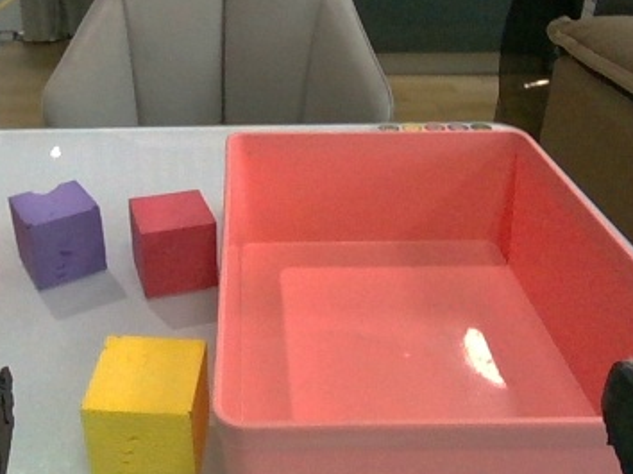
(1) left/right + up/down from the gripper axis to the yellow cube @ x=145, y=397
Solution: 5 cm to the left; 20 cm down.
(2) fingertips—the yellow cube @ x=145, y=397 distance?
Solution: 29 cm.
